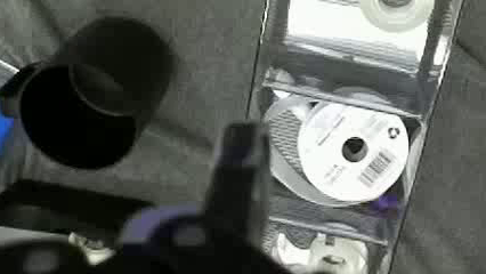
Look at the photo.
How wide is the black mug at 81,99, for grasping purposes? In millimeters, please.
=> Around 82 millimeters across.
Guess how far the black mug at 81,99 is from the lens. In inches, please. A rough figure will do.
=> Estimated at 25 inches.
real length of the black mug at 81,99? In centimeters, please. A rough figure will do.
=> I'd guess 12 centimeters.
